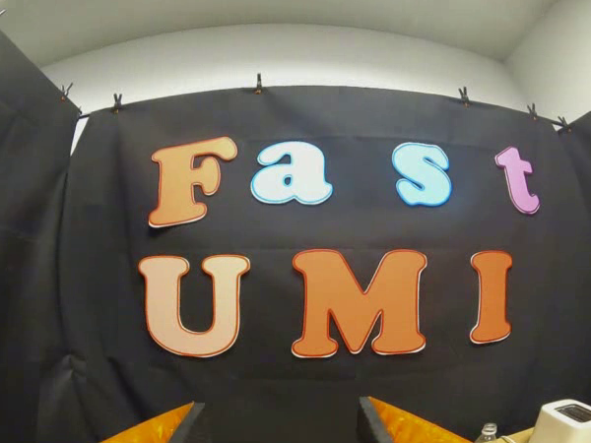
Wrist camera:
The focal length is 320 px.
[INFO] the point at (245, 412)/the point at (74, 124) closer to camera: point at (245, 412)
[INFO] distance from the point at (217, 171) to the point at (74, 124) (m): 0.64
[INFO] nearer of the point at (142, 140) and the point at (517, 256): point at (517, 256)
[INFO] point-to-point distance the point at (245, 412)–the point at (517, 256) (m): 0.92
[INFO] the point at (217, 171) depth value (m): 0.87
